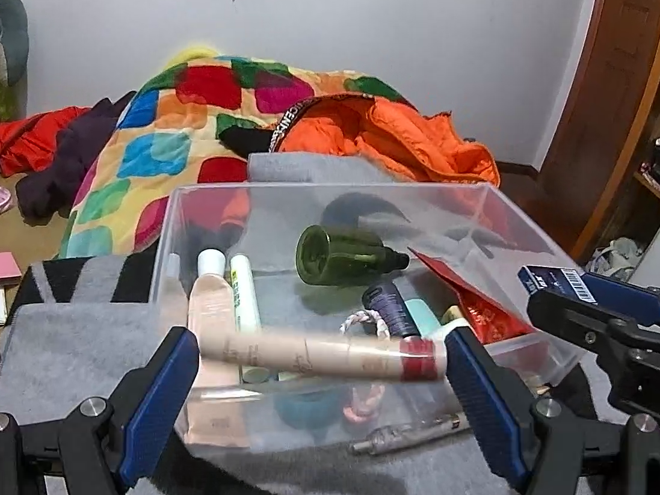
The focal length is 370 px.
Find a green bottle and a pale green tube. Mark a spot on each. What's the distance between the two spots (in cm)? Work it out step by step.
Green bottle: at (346, 255), depth ≈ 25.3 cm
Pale green tube: at (247, 294), depth ≈ 24.3 cm
Gap across the image ≈ 7.2 cm
Depth gap = 25.3 - 24.3 = 1.0 cm
Total distance = √(gap across the image² + depth gap²) = √(7.2² + 1.0²) = 7.3 cm
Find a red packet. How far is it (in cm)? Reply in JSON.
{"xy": [479, 303], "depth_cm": 22.7}
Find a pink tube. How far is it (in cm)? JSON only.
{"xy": [211, 303], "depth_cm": 23.5}
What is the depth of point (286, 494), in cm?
14.7
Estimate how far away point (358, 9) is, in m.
1.504
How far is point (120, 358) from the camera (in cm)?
19.4
